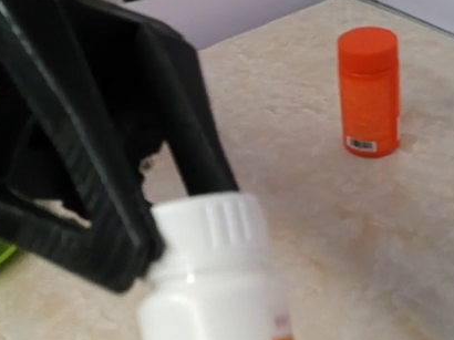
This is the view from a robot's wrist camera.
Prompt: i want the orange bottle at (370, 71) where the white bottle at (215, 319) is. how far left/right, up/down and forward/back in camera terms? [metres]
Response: 0.131 left, then 0.096 down, then 0.343 back

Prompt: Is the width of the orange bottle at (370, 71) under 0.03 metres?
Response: nope

